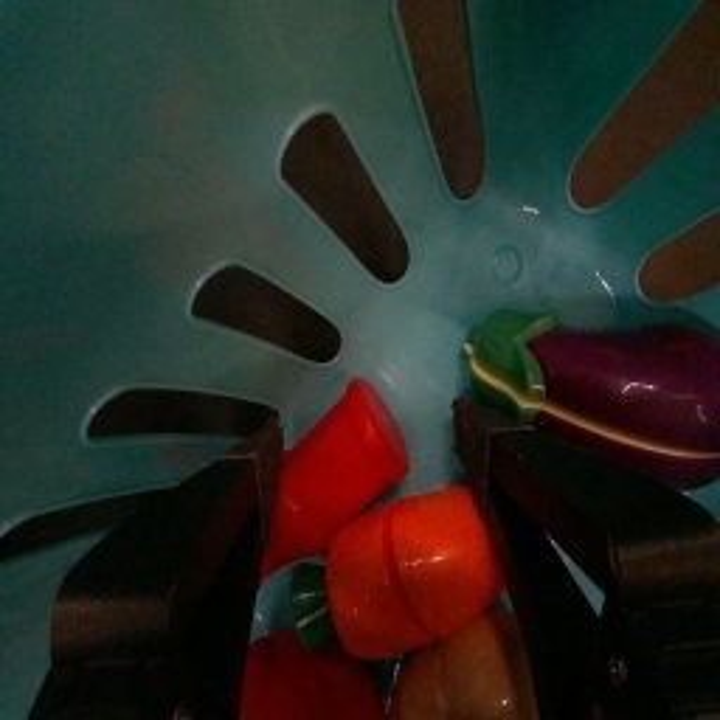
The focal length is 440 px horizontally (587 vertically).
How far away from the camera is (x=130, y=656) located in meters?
0.069

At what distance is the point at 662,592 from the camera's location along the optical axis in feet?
0.234

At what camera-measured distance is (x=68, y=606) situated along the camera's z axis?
0.069 m

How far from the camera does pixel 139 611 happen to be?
6.9 cm
